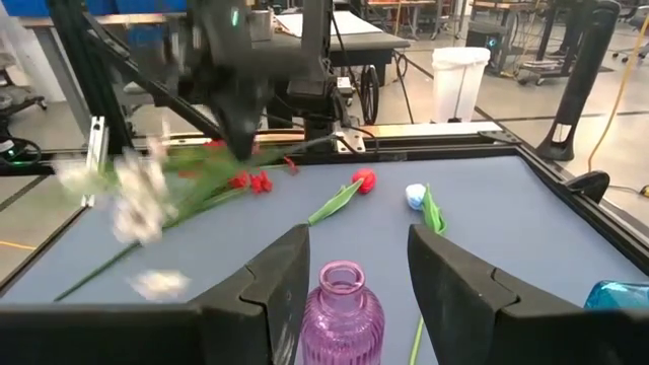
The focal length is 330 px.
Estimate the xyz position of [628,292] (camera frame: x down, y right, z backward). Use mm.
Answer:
(77, 212, -229)

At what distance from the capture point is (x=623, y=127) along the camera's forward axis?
2739 millimetres

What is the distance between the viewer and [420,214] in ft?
1.536

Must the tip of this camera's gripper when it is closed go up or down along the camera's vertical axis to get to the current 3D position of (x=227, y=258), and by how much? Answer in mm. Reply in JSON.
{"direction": "down", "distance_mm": 73}

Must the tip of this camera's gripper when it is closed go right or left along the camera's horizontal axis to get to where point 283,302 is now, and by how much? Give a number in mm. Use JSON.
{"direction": "left", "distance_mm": 21}

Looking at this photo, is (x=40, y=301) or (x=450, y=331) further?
(x=40, y=301)

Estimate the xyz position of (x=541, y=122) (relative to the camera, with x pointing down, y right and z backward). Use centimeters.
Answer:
(-55.1, 190.4, -290.5)

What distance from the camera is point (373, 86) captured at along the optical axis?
139.2 centimetres

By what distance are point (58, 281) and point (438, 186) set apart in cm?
52.5

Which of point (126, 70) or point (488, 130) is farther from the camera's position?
point (488, 130)

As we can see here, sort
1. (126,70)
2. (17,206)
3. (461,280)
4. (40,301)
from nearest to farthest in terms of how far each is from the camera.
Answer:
(461,280)
(40,301)
(126,70)
(17,206)

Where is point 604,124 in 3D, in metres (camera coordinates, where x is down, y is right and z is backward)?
(-0.512, 2.379, -2.783)

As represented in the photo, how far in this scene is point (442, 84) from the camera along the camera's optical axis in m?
2.860

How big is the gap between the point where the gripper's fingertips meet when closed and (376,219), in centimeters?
35.8

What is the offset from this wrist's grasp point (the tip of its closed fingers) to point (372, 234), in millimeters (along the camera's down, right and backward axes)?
(49, 48, -326)

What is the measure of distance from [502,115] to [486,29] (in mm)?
1673

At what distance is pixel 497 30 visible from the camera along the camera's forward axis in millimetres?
4031

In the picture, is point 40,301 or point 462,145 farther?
point 462,145

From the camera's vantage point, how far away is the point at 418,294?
95 mm

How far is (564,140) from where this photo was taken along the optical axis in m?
2.303

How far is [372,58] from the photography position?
972 mm

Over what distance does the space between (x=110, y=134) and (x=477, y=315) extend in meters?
0.643

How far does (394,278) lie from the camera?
37.1 cm

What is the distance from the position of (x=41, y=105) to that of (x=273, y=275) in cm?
442.1

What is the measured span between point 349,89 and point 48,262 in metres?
0.496

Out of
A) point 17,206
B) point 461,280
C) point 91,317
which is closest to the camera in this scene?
point 91,317

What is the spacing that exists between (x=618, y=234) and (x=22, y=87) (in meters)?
4.544
